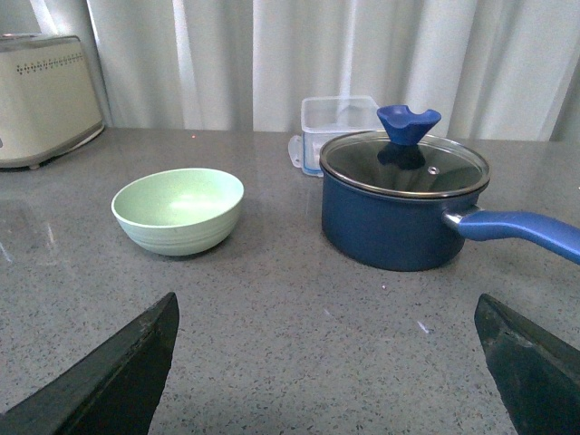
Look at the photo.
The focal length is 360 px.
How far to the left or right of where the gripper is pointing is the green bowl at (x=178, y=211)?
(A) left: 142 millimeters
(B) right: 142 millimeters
(A)

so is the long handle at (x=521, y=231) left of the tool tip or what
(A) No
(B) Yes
(A)

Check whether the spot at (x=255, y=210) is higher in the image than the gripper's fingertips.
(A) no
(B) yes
(B)

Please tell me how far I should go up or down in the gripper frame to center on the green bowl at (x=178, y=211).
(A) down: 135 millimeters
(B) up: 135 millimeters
(A)

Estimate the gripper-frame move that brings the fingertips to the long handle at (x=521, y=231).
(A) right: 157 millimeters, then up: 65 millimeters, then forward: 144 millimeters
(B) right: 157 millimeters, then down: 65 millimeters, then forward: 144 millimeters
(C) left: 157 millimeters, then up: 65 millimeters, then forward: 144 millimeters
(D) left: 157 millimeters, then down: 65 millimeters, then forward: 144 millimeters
(B)

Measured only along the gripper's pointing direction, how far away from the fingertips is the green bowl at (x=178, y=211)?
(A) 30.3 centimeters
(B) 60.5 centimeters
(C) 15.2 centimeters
(A)

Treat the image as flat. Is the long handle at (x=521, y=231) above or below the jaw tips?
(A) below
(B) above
(B)

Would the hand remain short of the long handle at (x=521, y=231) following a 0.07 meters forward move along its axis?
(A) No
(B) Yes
(B)

